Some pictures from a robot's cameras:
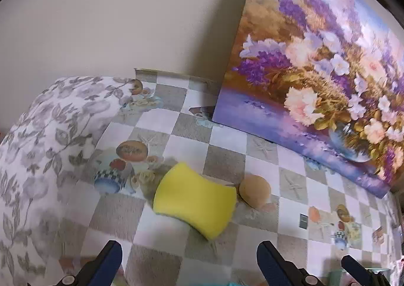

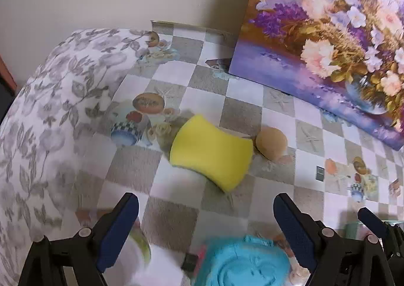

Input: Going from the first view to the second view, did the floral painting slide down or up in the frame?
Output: Up.
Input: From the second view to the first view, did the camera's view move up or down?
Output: Up.
